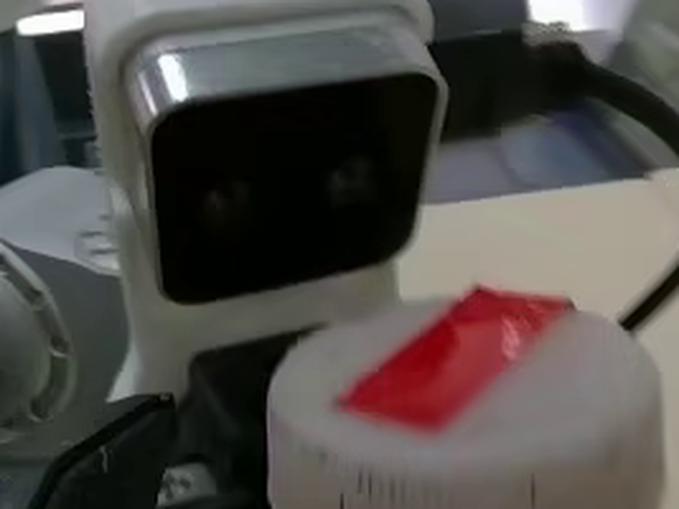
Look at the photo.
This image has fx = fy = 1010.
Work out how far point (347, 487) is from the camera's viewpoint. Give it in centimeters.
The camera is 8.3 centimeters from point (347, 487).
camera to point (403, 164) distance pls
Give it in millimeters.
Somewhere near 137 millimeters.
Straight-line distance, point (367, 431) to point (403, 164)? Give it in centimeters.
Around 6.0 centimeters, point to point.
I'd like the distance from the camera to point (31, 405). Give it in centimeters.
About 23.0 centimeters.
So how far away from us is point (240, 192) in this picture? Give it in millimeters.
Maybe 132 millimeters.
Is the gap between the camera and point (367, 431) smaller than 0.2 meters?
Yep.
